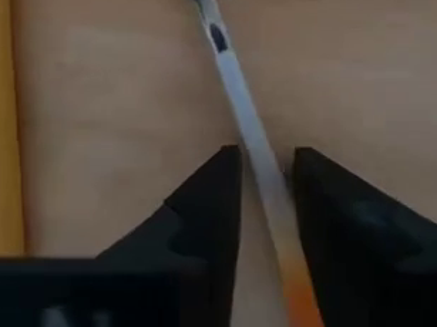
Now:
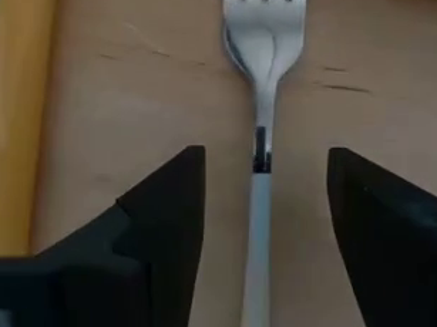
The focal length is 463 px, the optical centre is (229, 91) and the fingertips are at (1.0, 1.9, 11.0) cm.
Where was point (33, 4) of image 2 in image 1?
out of view
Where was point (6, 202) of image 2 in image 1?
out of view
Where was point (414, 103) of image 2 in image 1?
[408, 2]
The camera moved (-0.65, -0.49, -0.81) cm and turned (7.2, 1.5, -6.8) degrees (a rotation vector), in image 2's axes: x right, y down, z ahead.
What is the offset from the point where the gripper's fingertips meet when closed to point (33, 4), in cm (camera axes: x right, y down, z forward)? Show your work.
Same point in image 1: out of view, so can't triangulate
Estimated depth: about 10.7 cm
Right of the camera = (x - centre x) * depth / focal length = (33 - 229) * 10.7 / 463 = -4.5 cm
Down from the camera = (y - centre y) * depth / focal length = (4 - 91) * 10.7 / 463 = -2.0 cm
From the fingertips = (right, down, depth) - fingertips = (-4.5, -2.0, 10.7) - (1.0, 1.9, 11.0) = (-5.5, -3.9, -0.3) cm
Is that point where the fingertips would close? no
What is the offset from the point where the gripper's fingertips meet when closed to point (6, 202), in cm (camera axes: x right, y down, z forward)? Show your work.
Same point in image 1: out of view, so can't triangulate
Estimated depth: about 10.3 cm
Right of the camera = (x - centre x) * depth / focal length = (6 - 229) * 10.3 / 463 = -5.0 cm
Down from the camera = (y - centre y) * depth / focal length = (202 - 91) * 10.3 / 463 = 2.5 cm
From the fingertips = (right, down, depth) - fingertips = (-5.0, 2.5, 10.3) - (1.0, 1.9, 11.0) = (-6.0, 0.6, -0.7) cm
Is that point where the fingertips would close? no
